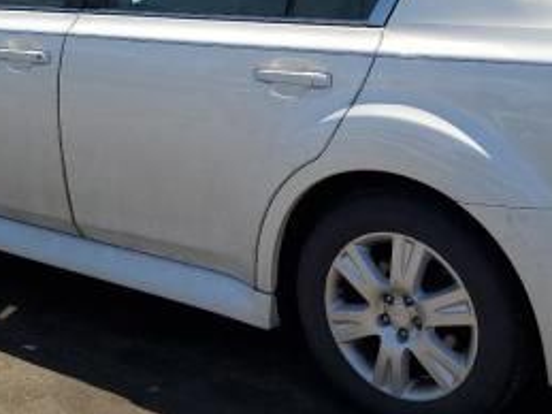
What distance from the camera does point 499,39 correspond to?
2831mm

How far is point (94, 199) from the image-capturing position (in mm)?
3657

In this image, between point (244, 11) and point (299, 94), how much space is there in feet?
1.29

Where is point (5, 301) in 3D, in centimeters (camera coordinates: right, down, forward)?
(-98, 34, 417)

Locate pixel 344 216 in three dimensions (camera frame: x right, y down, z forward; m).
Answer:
(0.19, 0.02, 3.11)

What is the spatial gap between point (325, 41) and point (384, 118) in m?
0.32

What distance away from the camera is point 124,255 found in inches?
145

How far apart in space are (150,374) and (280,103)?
1026mm

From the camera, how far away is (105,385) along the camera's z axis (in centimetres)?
356

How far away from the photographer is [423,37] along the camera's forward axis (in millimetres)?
2939

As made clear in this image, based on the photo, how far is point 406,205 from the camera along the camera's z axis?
2979 mm

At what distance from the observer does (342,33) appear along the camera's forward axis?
122 inches

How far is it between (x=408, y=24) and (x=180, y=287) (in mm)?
1120

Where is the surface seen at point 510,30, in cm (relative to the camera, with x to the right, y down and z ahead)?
(60, -45, 283)

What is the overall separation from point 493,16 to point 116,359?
5.53 feet

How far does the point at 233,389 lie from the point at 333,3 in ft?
3.99

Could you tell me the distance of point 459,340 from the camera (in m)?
3.08

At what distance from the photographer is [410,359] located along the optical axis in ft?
10.3
